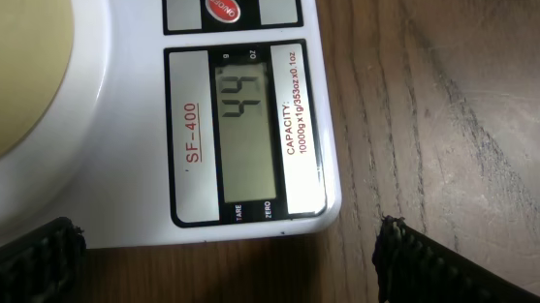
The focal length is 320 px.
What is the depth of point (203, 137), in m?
0.117
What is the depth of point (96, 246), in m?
0.111
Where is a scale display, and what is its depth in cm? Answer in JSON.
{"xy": [245, 178], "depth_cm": 11.4}
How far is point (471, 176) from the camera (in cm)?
12.4
